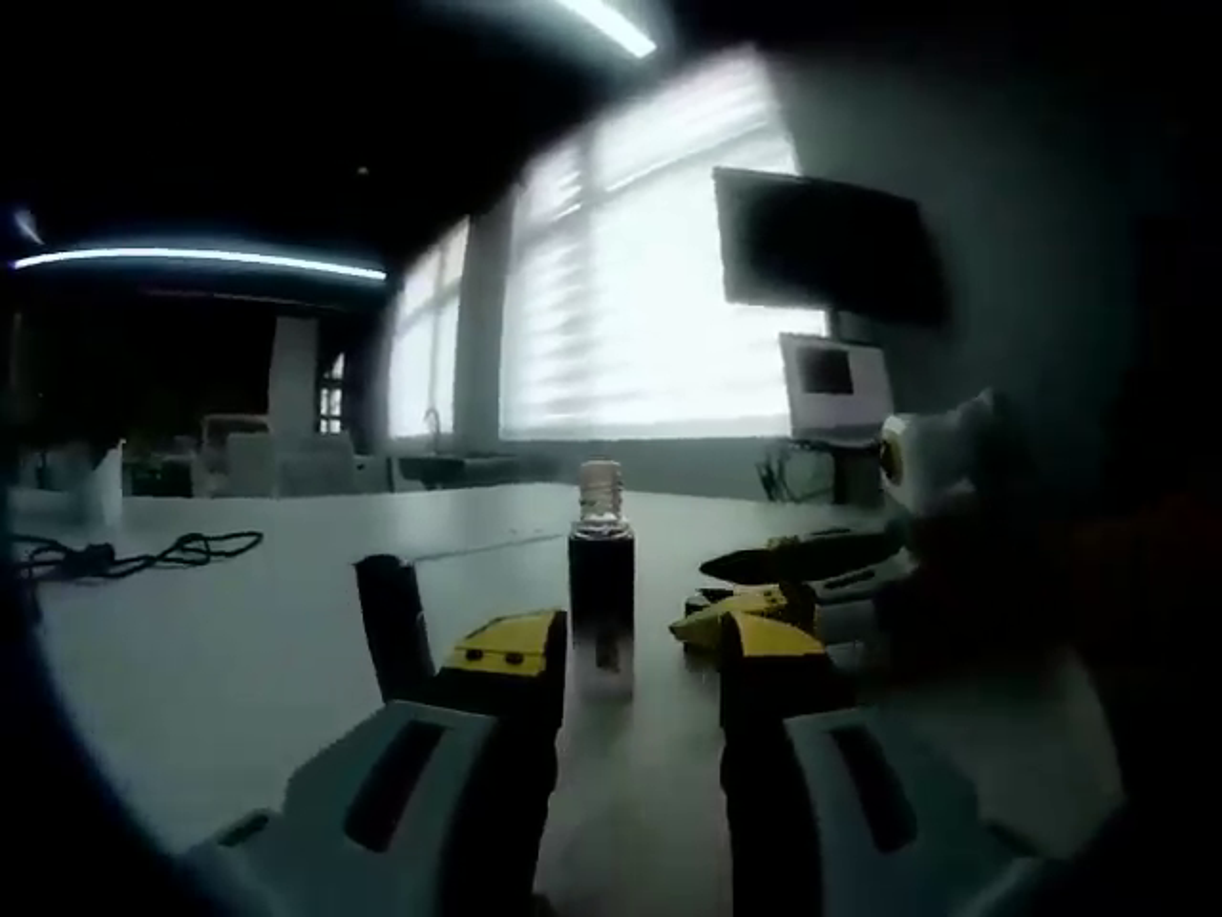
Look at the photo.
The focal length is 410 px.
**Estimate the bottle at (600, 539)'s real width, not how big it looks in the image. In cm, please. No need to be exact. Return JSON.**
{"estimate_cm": 3}

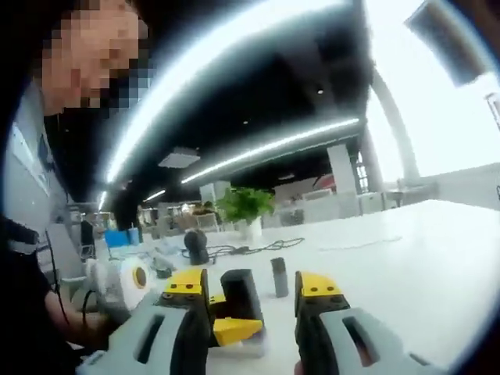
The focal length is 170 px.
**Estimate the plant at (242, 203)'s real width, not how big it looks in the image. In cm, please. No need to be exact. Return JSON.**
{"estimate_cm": 18}

